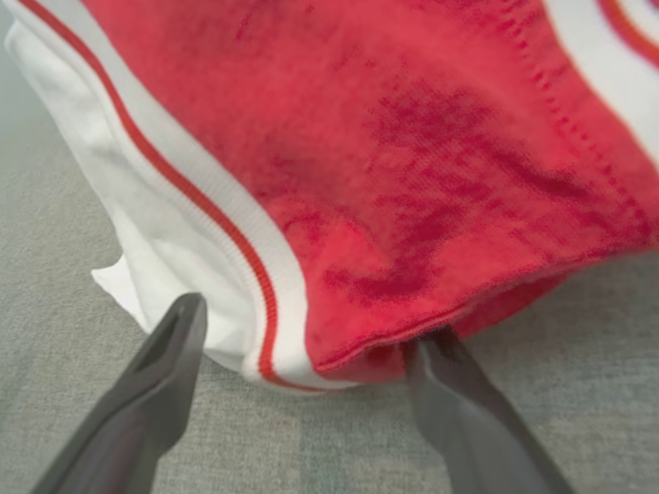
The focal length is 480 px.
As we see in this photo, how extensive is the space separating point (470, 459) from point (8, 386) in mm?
208

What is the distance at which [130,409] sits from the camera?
0.235 feet

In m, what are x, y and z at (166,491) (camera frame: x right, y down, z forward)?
(-0.048, 0.072, 0.134)

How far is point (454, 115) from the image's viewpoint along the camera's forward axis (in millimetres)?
73

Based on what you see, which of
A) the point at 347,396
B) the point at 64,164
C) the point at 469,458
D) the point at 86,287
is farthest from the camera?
the point at 64,164

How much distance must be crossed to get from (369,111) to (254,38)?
0.025 m

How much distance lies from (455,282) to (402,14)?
0.043m

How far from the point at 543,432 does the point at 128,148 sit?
0.106 meters

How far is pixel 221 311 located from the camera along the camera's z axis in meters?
0.117

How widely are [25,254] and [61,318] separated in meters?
0.082

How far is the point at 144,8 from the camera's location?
86 mm

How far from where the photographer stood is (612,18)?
0.075 metres

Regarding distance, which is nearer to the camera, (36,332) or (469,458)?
(469,458)

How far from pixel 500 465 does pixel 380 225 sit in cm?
4.0

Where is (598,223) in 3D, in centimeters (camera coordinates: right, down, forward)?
(3.8, -0.3, 7.1)

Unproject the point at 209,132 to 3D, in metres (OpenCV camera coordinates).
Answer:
(-0.023, -0.022, 0.090)

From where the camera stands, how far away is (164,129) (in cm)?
9.3

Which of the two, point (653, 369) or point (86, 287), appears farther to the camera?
point (86, 287)

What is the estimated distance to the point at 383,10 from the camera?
0.244 ft

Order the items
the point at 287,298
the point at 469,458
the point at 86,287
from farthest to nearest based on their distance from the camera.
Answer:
the point at 86,287 → the point at 287,298 → the point at 469,458

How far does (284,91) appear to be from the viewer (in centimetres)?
8.3

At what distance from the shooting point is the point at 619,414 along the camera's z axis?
0.099 m

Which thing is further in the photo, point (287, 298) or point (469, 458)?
point (287, 298)
